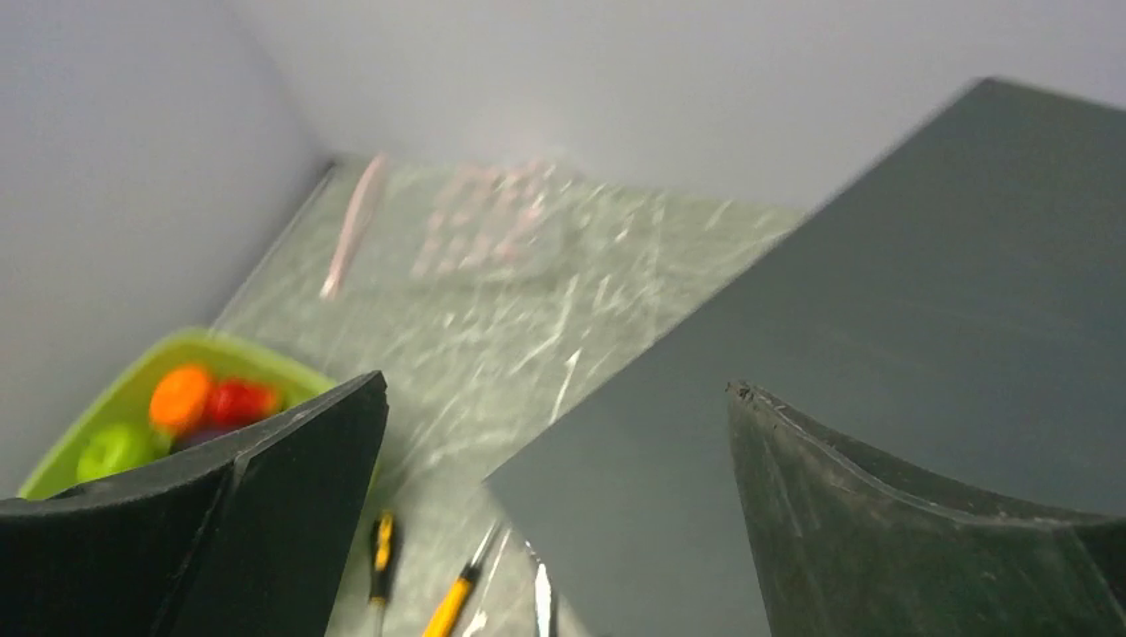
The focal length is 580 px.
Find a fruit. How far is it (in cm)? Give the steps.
Location: (177, 404)
Edge pixels: (166, 433), (192, 363)
Size in pixels = sqrt((192 - 166)^2 + (433 - 363)^2) = 75 px
Real size ≈ 8.5 cm
Distance from the camera = focal length * real size / size in pixels = 580 * 8.5 / 75 = 65.7 cm
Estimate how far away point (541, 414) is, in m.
0.645
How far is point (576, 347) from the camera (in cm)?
68.6
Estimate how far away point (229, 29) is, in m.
0.804
